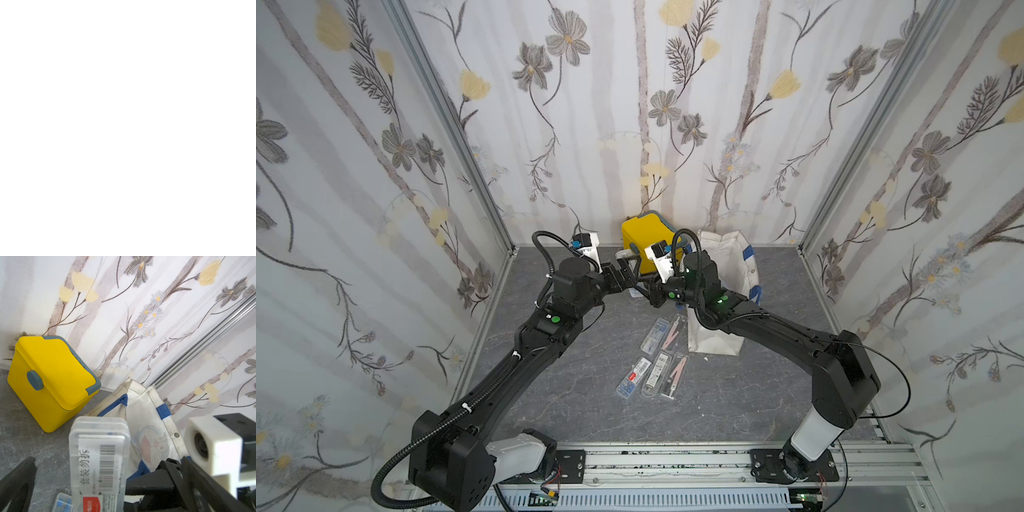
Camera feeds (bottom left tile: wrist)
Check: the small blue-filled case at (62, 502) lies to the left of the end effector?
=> yes
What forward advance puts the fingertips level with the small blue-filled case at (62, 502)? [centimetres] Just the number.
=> 11.0
